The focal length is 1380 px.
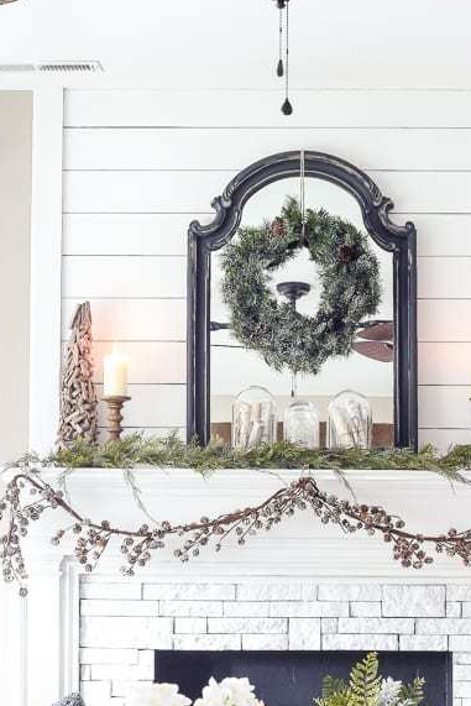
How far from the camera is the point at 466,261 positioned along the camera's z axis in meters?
5.01

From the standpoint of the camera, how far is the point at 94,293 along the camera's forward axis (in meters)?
5.09

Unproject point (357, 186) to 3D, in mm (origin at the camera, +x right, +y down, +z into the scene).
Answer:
(442, -601, 5003)

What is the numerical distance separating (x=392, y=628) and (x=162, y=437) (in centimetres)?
107

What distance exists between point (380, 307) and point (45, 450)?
1.31m

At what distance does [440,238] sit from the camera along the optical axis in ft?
16.5

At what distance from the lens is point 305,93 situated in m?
5.10

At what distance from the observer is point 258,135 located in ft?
16.7

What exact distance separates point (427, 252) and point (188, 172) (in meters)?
0.92

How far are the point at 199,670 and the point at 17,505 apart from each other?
90cm

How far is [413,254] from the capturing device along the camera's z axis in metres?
4.97

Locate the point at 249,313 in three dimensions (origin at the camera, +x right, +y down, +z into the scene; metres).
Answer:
(0.05, -0.14, 4.95)

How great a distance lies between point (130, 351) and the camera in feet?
16.5

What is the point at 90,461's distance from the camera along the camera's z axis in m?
4.73

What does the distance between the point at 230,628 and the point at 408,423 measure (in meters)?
0.97

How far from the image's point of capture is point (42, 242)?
5.10m

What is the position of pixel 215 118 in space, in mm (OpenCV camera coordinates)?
(-70, -856, 5112)

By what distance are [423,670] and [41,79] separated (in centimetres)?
255
